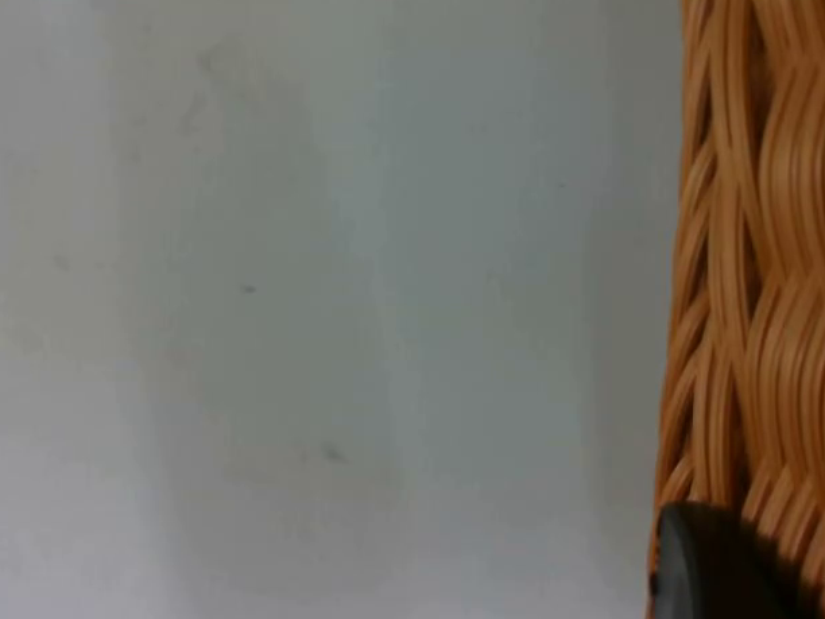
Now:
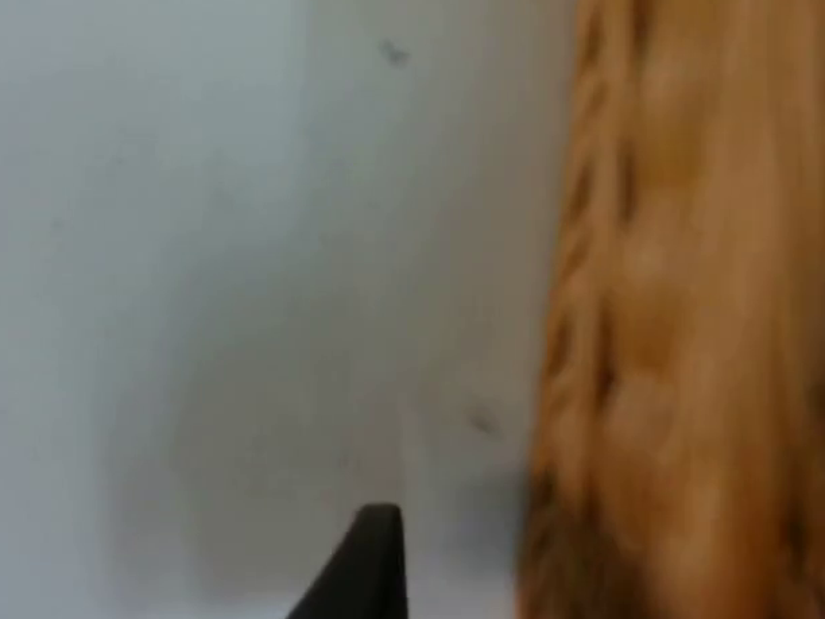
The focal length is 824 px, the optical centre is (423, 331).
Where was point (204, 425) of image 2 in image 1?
[186, 459]
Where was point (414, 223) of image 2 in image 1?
[283, 355]
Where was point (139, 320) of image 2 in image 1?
[152, 412]
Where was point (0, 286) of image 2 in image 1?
[93, 402]
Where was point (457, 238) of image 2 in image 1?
[309, 360]
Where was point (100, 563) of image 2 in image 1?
[142, 525]
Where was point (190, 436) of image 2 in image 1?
[180, 464]
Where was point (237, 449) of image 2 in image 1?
[204, 471]
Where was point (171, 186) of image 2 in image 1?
[162, 353]
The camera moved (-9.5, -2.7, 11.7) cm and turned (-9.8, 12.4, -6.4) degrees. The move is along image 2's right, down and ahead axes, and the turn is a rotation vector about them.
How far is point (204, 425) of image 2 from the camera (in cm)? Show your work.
In image 1: (186, 459)
Lens distortion: small
With the camera's turn undone = (186, 459) rotated by (9.8, -12.4, 6.4) degrees = (-26, 282)
Shift in x = -26 - 204 = -230 px
Pixels from centre = -26 - 423 = -449 px
Depth = (focal length * move right - pixels from centre * move ahead) / shift = (824 * (-9.5) - (-449) * 11.7) / (-230) = (-7828 - (-5253.3)) / (-230) = -2574.7 / (-230) = 11.2 cm
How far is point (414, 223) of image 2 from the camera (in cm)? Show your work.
In image 1: (283, 355)
Lens distortion: small
With the camera's turn undone = (283, 355) rotated by (9.8, -12.4, 6.4) degrees = (93, 182)
Shift in x = 93 - 414 = -321 px
Pixels from centre = 93 - 423 = -330 px
Depth = (focal length * move right - pixels from centre * move ahead) / shift = (824 * (-9.5) - (-330) * 11.7) / (-321) = (-7828 - (-3861)) / (-321) = -3967 / (-321) = 12.4 cm
